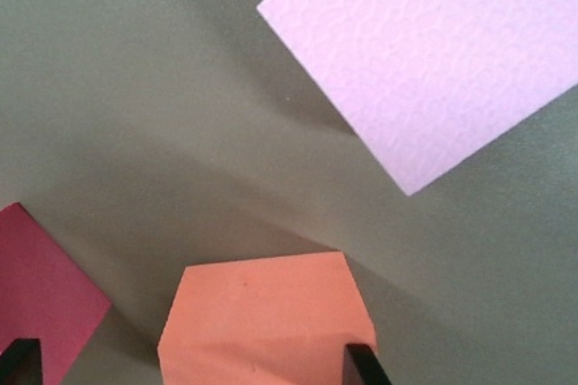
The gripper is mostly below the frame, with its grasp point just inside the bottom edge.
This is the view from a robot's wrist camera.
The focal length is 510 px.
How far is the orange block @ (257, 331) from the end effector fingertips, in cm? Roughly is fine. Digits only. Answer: 3
